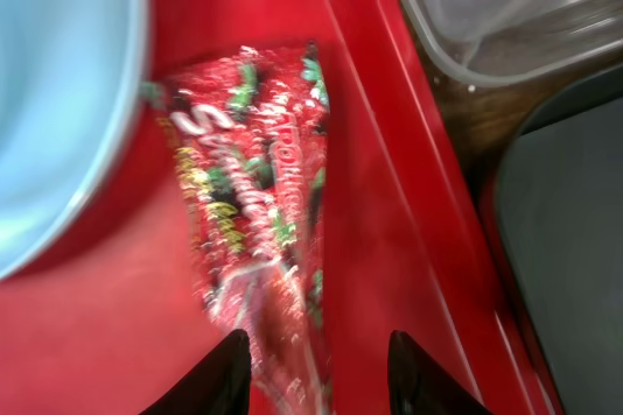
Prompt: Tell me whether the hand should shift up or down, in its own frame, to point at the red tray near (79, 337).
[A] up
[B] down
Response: [B] down

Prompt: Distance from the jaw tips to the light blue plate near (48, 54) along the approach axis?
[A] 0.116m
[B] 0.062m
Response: [B] 0.062m

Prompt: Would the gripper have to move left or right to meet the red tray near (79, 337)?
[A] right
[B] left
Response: [B] left

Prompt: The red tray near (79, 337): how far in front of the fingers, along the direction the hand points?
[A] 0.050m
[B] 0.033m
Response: [B] 0.033m

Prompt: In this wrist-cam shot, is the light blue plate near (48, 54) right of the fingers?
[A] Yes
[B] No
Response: [B] No

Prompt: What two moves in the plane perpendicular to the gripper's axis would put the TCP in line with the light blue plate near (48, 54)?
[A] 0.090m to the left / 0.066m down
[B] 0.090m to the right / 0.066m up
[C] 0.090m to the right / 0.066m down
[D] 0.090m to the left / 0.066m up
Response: [D] 0.090m to the left / 0.066m up

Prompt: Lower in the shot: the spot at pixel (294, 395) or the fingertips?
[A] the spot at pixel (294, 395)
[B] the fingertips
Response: [A] the spot at pixel (294, 395)

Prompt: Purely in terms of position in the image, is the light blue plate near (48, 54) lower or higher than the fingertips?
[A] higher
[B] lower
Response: [A] higher

